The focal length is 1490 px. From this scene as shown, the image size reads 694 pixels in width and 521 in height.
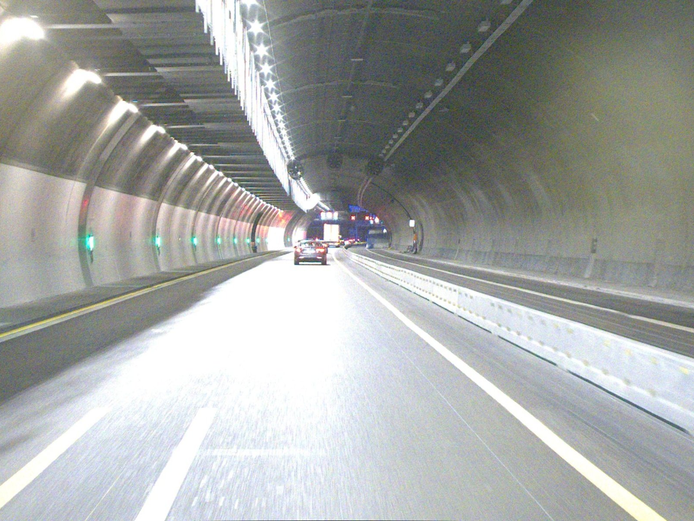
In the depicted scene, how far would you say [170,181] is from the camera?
195 ft

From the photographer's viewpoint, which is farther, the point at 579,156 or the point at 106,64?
the point at 579,156

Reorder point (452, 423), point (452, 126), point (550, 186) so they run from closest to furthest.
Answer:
point (452, 423) → point (550, 186) → point (452, 126)

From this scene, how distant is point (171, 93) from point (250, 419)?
26.4m

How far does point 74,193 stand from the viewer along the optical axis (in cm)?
3863

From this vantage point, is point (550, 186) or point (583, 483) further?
point (550, 186)

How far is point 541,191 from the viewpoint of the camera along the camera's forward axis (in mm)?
67174

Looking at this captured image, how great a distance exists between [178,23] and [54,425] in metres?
14.9

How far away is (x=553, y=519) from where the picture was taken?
8.01m

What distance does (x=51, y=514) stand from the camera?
8000 millimetres

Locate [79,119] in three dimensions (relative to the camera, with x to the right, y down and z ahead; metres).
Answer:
(-6.25, -3.26, 34.57)

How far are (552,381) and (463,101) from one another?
48356 millimetres

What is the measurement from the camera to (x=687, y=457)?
1039cm

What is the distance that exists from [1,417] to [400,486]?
4622 millimetres

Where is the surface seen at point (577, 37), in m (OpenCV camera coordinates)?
(6.10, -5.86, 39.39)

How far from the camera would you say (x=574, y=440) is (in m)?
11.1

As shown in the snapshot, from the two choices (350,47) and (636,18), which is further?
(350,47)

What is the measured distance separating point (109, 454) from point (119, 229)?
126ft

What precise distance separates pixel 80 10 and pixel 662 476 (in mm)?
19632

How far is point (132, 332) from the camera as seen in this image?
75.4 feet

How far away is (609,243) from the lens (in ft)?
175

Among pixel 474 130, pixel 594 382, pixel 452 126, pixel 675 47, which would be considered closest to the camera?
pixel 594 382

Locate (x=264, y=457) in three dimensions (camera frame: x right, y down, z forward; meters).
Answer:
(-0.56, 1.33, 10.10)
